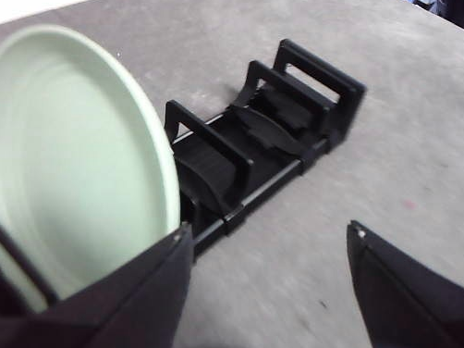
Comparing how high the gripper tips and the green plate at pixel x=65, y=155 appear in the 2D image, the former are lower.
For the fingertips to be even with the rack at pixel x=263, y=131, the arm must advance 335 mm.
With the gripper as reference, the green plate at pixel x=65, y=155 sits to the left.
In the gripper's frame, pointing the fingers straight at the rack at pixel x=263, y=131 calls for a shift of 8 mm to the left and 70 mm down.
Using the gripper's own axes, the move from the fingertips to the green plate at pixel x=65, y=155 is 138 mm to the left, 31 mm down and 158 mm forward.
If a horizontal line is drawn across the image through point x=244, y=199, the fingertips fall below it.
